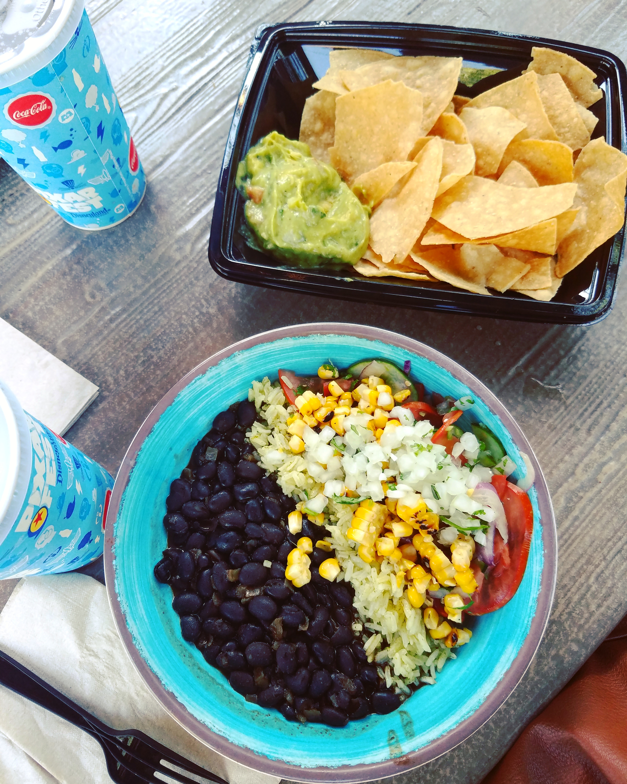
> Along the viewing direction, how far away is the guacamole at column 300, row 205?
It's 11.9 in away.
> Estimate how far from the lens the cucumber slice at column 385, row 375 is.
The depth is 11.9 in.
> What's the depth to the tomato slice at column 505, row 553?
The camera is 11.0 in from the tomato slice at column 505, row 553.
